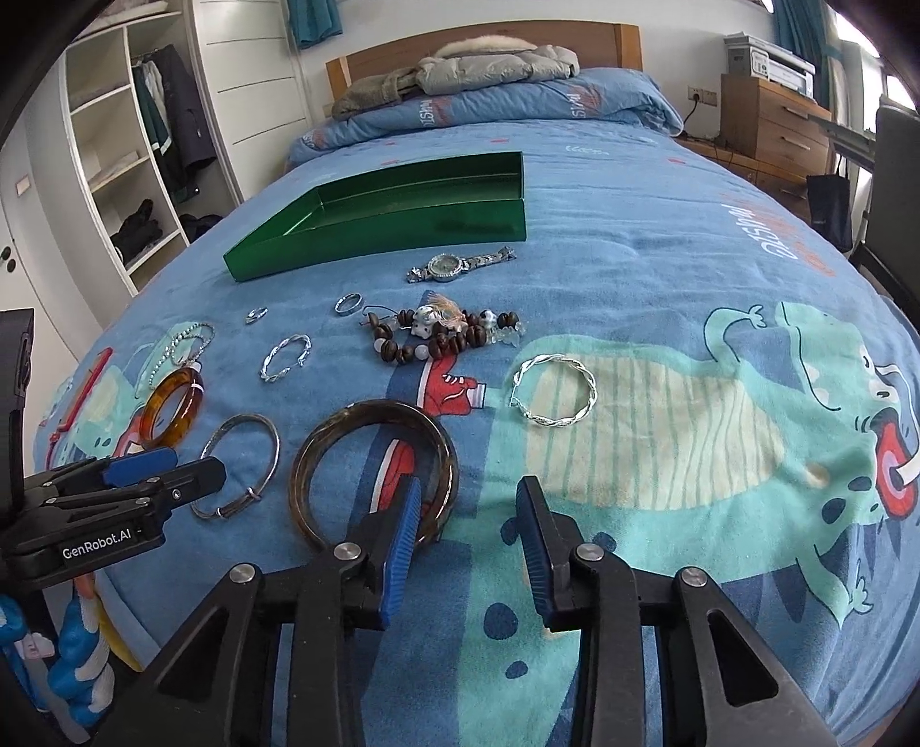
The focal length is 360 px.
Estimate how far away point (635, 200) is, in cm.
30.4
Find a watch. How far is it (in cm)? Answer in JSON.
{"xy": [442, 268], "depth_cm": 22.8}
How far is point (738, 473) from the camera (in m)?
0.12
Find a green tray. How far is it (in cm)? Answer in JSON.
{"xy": [467, 190], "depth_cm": 36.2}
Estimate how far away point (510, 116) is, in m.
0.97
